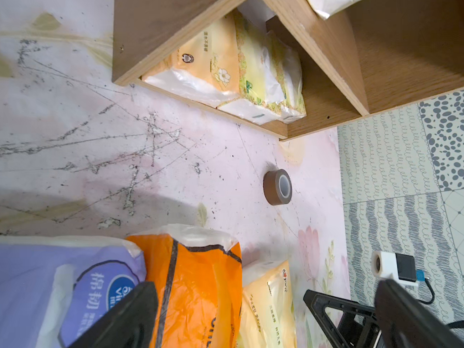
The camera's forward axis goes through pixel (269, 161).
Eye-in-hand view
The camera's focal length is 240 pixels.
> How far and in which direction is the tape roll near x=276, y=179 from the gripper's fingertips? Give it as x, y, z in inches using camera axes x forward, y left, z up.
(12.0, -0.7, 0.7)
